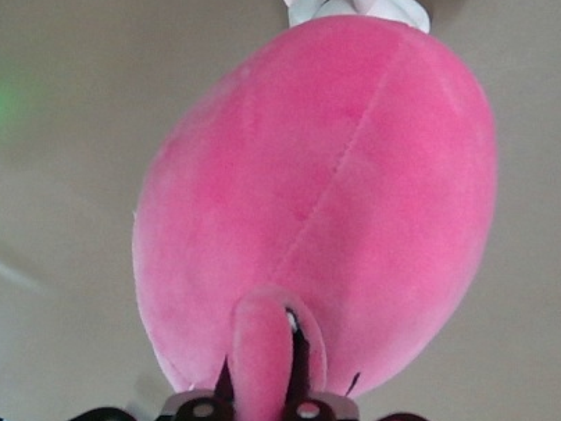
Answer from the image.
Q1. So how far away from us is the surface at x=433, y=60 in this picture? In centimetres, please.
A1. 19.5 centimetres.

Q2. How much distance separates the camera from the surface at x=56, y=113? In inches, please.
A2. 25.9 inches.

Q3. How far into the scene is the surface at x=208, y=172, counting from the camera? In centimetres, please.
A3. 16.3 centimetres.

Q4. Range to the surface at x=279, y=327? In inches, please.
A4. 5.2 inches.

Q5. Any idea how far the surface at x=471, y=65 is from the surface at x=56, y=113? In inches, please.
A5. 18.9 inches.

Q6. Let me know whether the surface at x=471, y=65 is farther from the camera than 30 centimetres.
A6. Yes.

